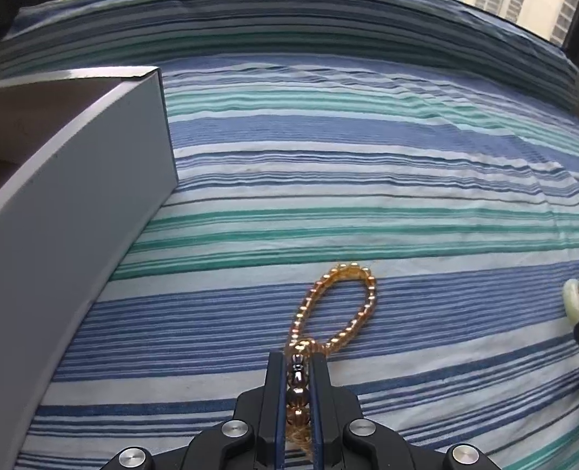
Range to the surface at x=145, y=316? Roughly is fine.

Maybe 18 cm.

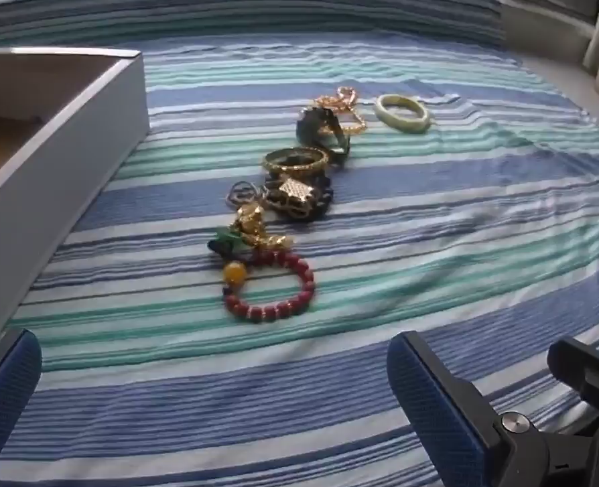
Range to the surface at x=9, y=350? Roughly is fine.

Maybe 8 cm.

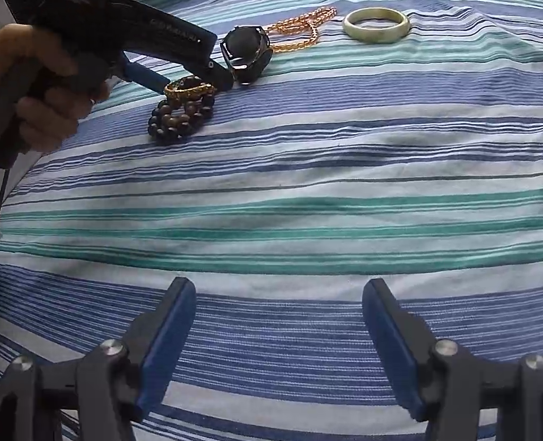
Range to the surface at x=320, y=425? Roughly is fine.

Maybe 13 cm.

